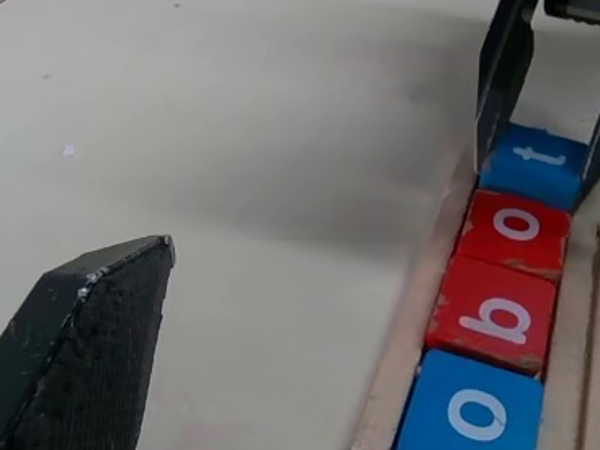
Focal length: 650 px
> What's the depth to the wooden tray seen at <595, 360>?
around 17.1cm
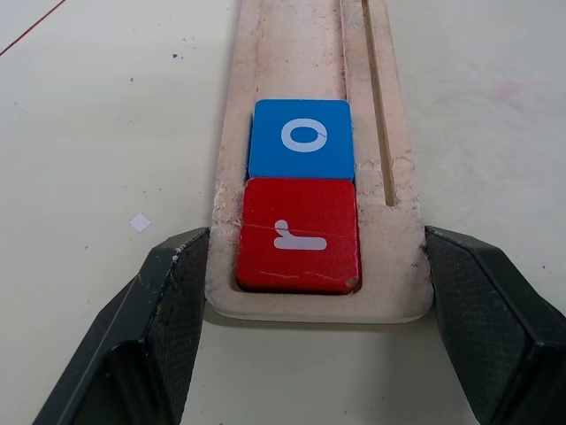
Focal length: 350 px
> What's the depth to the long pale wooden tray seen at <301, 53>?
around 14.0cm
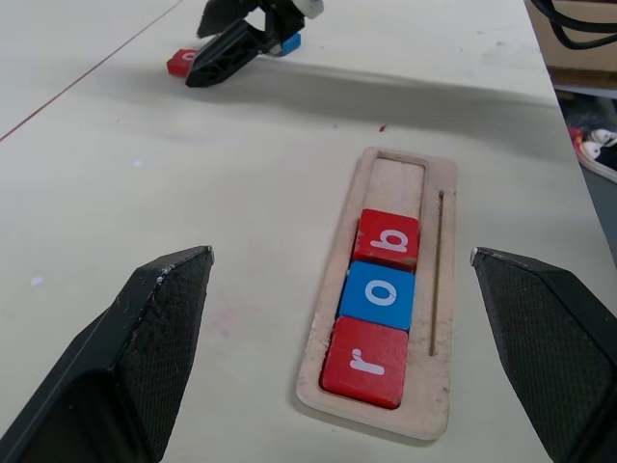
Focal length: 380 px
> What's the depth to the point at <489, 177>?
around 24.3cm
